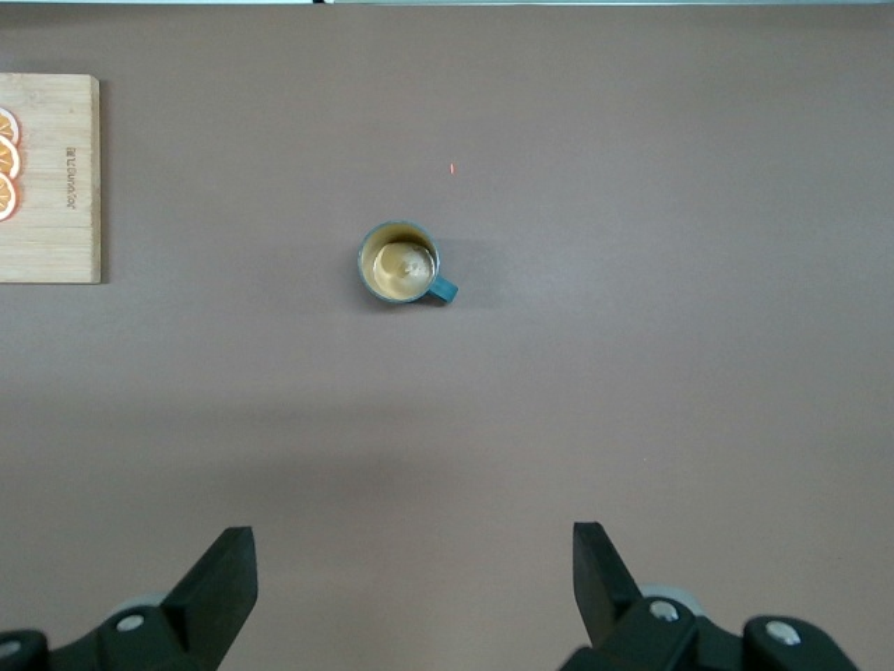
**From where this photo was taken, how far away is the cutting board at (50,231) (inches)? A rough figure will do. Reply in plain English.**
The cutting board at (50,231) sits 24 in from the camera.

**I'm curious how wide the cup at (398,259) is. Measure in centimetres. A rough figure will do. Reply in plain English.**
Measured across, the cup at (398,259) comes to 9 cm.

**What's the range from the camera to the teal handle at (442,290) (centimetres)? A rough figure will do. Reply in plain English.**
The teal handle at (442,290) sits 62 cm from the camera.

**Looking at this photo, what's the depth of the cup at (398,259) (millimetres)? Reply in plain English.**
The distance between the lens and the cup at (398,259) is 636 mm.

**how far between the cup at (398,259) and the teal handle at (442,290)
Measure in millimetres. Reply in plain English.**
The 3D distance between the cup at (398,259) and the teal handle at (442,290) comes to 67 mm.

